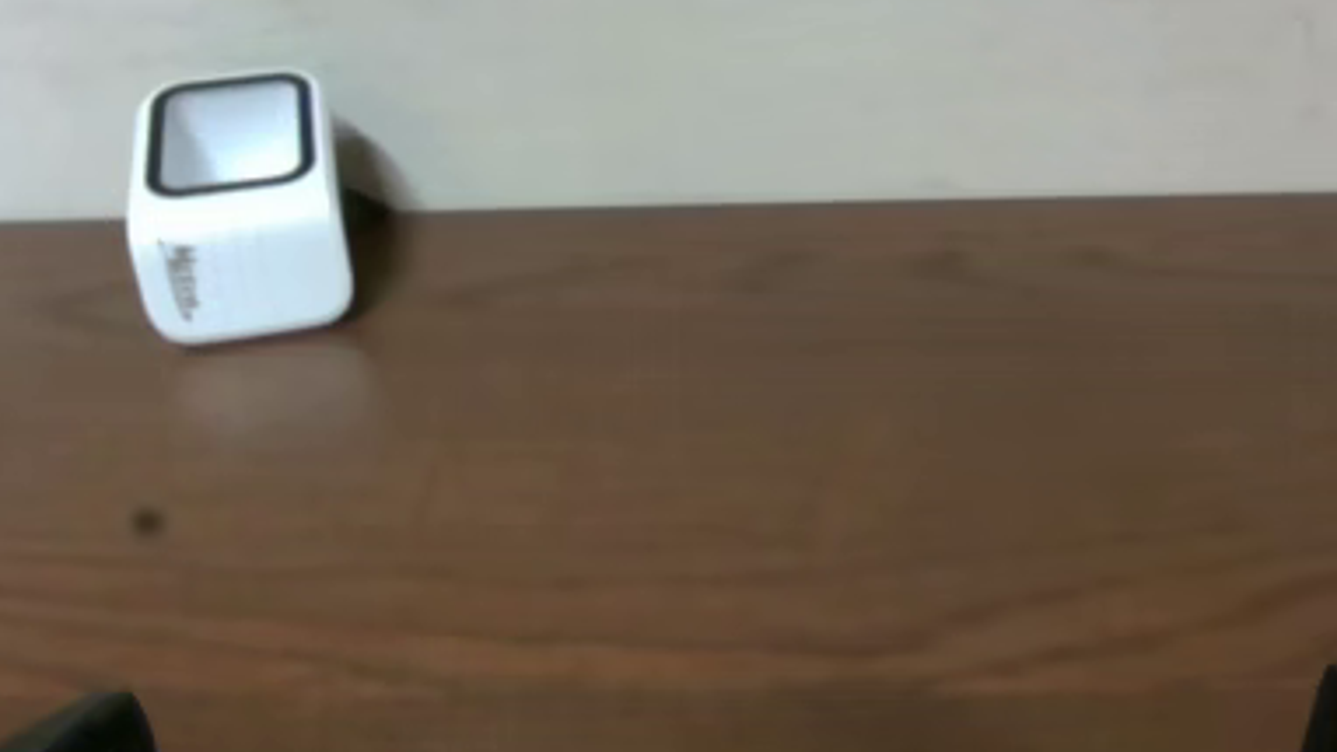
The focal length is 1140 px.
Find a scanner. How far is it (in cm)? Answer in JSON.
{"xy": [239, 204], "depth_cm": 47.9}
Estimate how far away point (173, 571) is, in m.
0.373
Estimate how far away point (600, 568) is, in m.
0.368
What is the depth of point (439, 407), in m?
0.452
